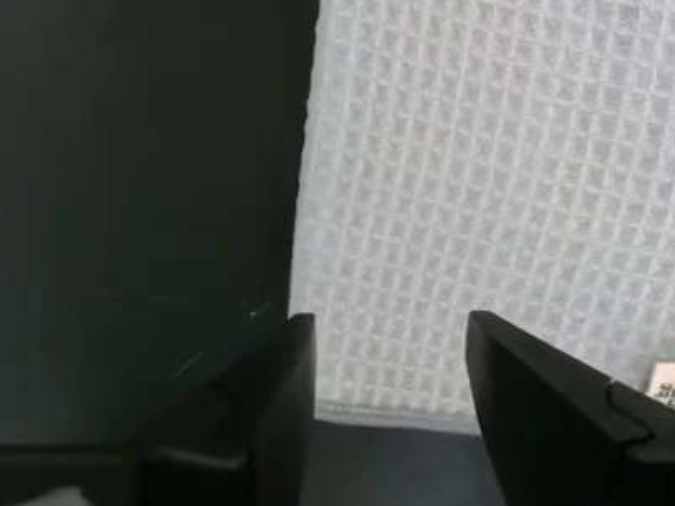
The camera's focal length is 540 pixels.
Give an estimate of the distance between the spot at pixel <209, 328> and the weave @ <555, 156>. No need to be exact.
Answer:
13 cm
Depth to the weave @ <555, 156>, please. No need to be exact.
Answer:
16 cm
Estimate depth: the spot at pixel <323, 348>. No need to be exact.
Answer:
18 cm
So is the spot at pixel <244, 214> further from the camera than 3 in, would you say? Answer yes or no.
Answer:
yes
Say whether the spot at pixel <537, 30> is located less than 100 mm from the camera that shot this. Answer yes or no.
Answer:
no
